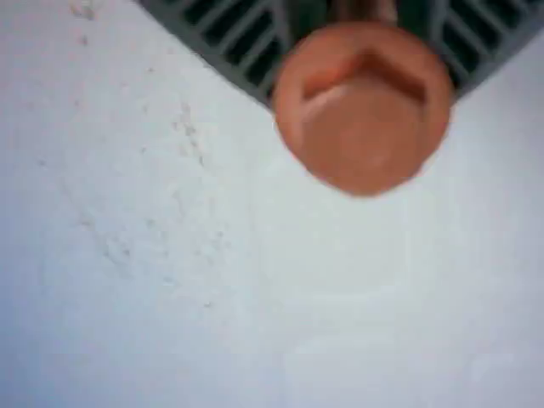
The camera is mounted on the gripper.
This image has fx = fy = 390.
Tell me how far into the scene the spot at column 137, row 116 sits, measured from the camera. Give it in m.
The camera is 0.243 m from the spot at column 137, row 116.
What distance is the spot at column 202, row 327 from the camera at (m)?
That's 0.239 m.
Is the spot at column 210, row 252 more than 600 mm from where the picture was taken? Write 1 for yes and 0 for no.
0
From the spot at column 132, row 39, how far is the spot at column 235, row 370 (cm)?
Roughly 21.8 cm in a straight line.
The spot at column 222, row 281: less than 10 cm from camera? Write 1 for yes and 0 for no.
0
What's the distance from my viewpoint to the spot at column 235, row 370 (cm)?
About 24.1 cm from the camera.
